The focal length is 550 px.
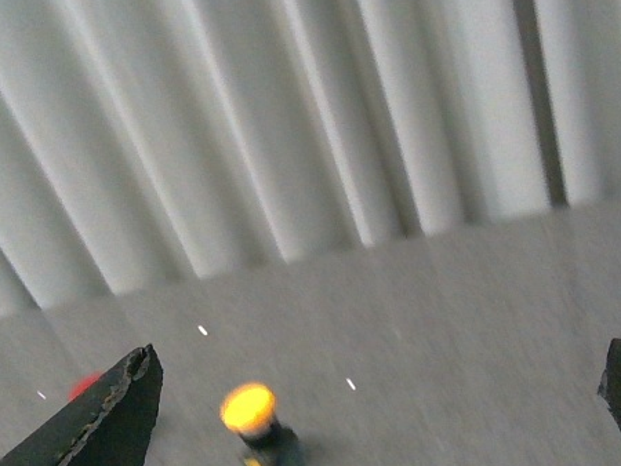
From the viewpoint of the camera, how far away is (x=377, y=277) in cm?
62.6

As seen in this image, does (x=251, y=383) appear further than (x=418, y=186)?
No

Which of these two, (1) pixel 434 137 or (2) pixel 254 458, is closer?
(2) pixel 254 458

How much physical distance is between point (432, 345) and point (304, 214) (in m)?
0.304

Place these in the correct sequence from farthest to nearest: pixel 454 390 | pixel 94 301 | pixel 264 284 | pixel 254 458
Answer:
pixel 94 301, pixel 264 284, pixel 454 390, pixel 254 458

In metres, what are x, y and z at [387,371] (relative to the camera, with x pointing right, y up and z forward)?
(0.067, -0.122, 0.479)

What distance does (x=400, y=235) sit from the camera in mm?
733

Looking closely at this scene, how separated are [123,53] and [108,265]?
315mm

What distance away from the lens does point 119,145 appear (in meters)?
0.763

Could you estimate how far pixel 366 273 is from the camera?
640 millimetres

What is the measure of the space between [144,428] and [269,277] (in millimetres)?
620

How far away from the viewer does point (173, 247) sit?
817mm

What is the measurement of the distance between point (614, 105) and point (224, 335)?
501 millimetres

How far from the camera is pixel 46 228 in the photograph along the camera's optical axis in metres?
0.812

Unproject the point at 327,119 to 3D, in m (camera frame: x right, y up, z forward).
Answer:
(0.021, 0.136, 0.658)

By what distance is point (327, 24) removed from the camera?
0.620m

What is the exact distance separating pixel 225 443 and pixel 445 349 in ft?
0.674

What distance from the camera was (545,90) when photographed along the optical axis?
59.6cm

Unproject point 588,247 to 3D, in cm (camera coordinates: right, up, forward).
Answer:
(27.9, -1.5, 54.4)

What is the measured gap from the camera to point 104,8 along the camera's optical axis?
0.640 m

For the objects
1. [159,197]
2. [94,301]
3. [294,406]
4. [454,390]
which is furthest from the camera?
[94,301]

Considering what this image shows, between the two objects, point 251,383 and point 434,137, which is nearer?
point 251,383

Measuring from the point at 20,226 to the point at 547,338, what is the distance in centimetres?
71.5
